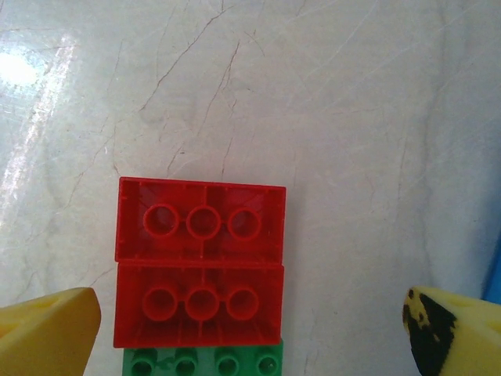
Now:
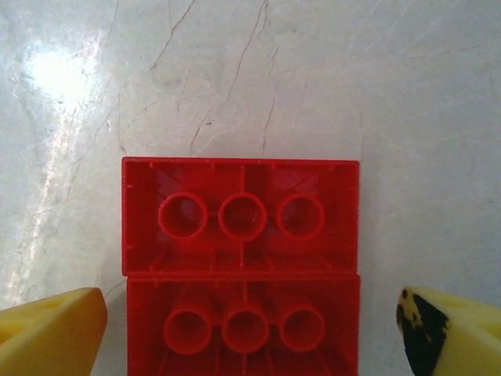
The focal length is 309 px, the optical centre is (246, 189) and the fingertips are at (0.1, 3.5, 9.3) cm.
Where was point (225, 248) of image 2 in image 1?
[190, 246]
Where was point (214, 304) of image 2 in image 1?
[180, 286]
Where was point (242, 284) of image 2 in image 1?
[201, 270]
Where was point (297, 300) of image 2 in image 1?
[239, 283]
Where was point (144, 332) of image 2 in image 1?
[128, 303]
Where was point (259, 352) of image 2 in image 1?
[211, 322]
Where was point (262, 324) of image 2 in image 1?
[214, 300]
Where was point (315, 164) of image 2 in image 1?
[256, 188]
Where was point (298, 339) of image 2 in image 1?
[239, 311]
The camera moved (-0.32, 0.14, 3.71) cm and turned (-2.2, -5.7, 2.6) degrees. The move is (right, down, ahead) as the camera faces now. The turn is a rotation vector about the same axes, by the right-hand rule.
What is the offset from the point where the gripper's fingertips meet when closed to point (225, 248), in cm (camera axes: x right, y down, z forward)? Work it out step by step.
Same point in image 1: (190, 246)
Lens distortion: small
With the camera's turn undone = (190, 246) rotated by (2.2, 5.7, -2.6) degrees = (224, 235)
Parallax in y = 235 - 248 = -13 px
Pixels from centre = 235 - 189 = 46 px
Depth = (focal length × move down - pixels from centre × move ahead) / parallax = (309 × 0.14 - 46 × 3.71) / (-13) = (43.26 - 170.66) / (-13) = -127.4 / (-13) = 9.8 cm
Right of the camera = (x - centre x) × depth / focal length = (225 - 246) × 9.8 / 309 = -0.7 cm
Down from the camera = (y - centre y) × depth / focal length = (248 - 189) × 9.8 / 309 = 1.9 cm
Offset = (right, down, depth) - fingertips = (-0.7, 1.9, 9.8) - (0.1, 3.5, 9.3) = (-0.8, -1.6, 0.5) cm
Between the fingers? maybe
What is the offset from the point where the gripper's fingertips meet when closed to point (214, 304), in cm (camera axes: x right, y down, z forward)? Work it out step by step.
Same point in image 1: (180, 286)
Lens distortion: small
With the camera's turn undone = (180, 286) rotated by (2.2, 5.7, -2.6) degrees = (216, 274)
Parallax in y = 274 - 304 = -30 px
Pixels from centre = 274 - 189 = 85 px
Depth = (focal length × move down - pixels from centre × move ahead) / parallax = (309 × 0.14 - 85 × 3.71) / (-30) = (43.26 - 315.35) / (-30) = -272.09 / (-30) = 9.1 cm
Right of the camera = (x - centre x) × depth / focal length = (214 - 246) × 9.1 / 309 = -0.9 cm
Down from the camera = (y - centre y) × depth / focal length = (304 - 189) × 9.1 / 309 = 3.4 cm
Offset = (right, down, depth) - fingertips = (-0.9, 3.4, 9.1) - (0.1, 3.5, 9.3) = (-1.0, -0.1, -0.2) cm
Between the fingers? yes
